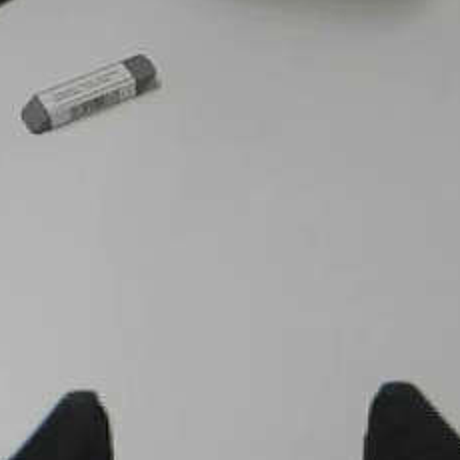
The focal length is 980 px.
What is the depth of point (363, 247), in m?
0.422
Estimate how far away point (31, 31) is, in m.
0.488
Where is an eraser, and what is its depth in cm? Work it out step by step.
Location: (115, 85)
Edge pixels: (25, 119), (155, 67)
Size in the image = √((155 - 25)² + (119 - 67)²) = 140 px
Actual size ≈ 6.6 cm
Distance = focal length × actual size / size in the image = 980 × 6.6 / 140 = 46.2 cm
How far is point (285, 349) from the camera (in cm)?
39.0
